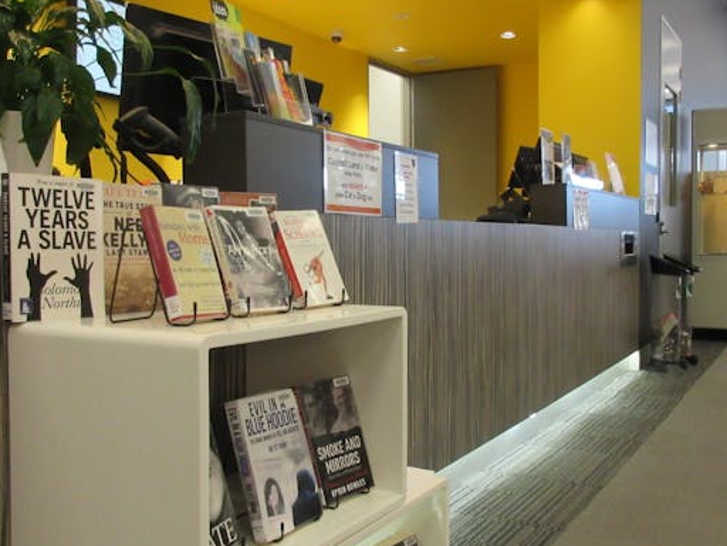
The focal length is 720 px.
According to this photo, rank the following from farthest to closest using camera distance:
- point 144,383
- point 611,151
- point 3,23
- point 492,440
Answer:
point 611,151 > point 492,440 > point 3,23 > point 144,383

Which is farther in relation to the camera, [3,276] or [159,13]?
[159,13]

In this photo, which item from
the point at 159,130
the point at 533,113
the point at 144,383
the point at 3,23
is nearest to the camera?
the point at 144,383

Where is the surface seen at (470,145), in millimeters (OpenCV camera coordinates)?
(1313, -1553, 8687)

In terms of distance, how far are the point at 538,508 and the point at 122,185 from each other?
72.7 inches

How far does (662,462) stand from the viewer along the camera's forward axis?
2945mm

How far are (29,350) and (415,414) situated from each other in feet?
4.39

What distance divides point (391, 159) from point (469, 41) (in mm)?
5846

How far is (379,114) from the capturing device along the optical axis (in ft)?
28.7

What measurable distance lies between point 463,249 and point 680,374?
3.09 m

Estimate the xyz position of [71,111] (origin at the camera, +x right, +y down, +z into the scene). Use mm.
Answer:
(-517, -286, 1295)

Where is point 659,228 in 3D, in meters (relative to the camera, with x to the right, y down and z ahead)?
(2.39, -0.36, 5.67)

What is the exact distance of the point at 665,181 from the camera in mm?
5978

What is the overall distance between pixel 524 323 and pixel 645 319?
2.62 metres

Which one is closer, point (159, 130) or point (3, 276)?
point (3, 276)

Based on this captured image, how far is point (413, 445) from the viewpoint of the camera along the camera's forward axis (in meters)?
2.19

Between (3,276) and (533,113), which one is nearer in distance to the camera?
(3,276)

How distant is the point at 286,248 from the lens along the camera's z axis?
136 cm

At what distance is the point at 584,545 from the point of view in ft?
7.09

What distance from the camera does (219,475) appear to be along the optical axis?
3.78ft

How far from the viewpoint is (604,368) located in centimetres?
426

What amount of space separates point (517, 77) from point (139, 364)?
324 inches

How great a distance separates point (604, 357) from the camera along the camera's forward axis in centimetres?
427
